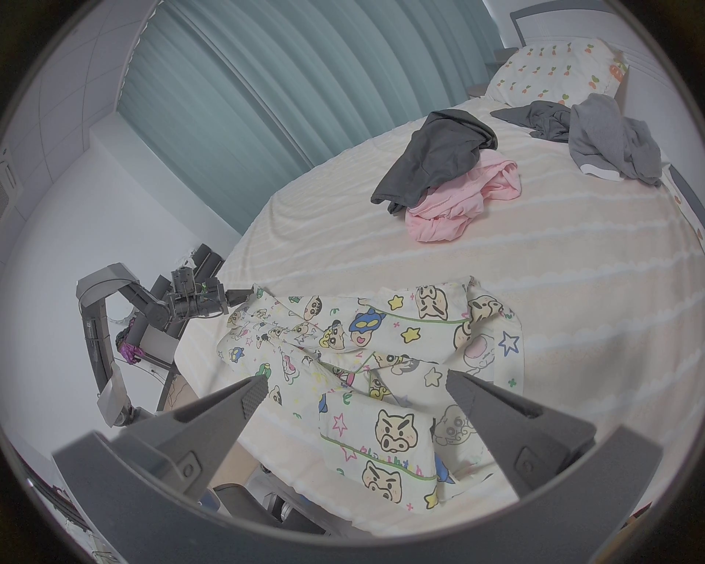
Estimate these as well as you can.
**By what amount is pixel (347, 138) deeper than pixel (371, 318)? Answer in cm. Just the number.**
99.3

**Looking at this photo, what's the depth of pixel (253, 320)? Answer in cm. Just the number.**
42.5

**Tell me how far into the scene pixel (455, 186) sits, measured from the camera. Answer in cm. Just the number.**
25.9

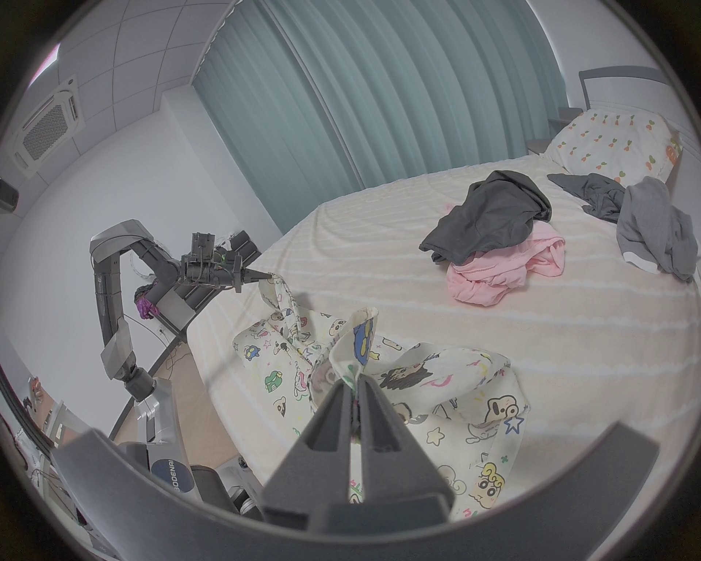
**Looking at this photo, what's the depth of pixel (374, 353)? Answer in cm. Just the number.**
29.0

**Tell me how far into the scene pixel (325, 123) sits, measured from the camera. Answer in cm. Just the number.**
131.1

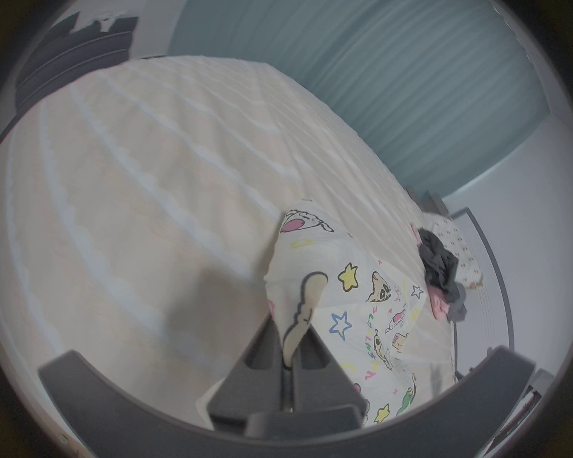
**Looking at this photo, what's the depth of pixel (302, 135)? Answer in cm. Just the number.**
34.0

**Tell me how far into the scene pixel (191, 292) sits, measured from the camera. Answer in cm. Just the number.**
10.1

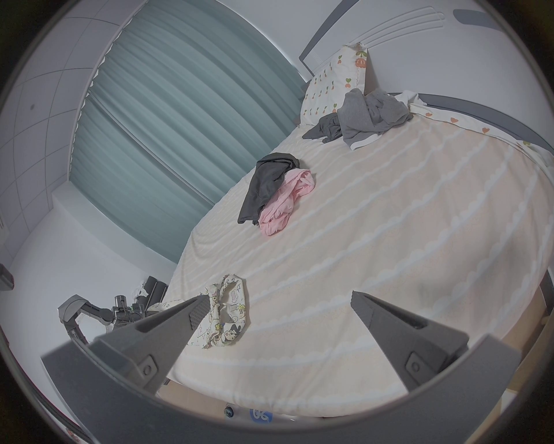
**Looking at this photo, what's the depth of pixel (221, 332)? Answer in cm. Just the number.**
30.9

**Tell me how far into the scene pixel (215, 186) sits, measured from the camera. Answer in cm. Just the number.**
167.0

